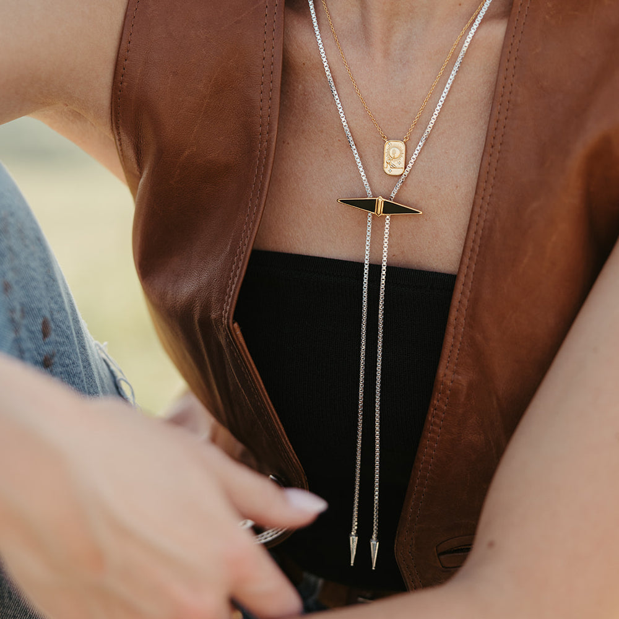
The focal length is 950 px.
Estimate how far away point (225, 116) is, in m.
0.562
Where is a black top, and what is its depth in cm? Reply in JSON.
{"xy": [327, 391], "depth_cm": 58.3}
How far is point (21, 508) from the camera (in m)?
0.373
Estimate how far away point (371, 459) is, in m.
0.586
